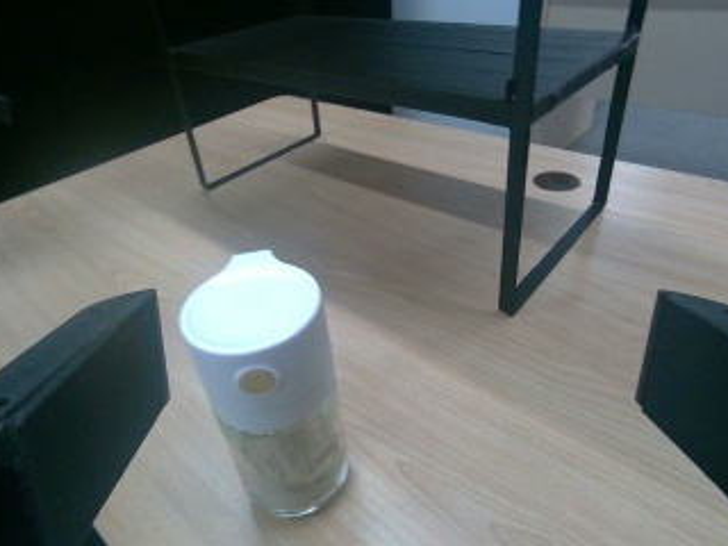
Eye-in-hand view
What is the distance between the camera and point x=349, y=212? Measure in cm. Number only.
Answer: 62.6
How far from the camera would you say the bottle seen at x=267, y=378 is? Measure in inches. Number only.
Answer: 8.8
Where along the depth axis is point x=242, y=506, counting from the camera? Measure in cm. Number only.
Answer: 31.0
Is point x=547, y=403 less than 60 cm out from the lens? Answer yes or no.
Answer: yes
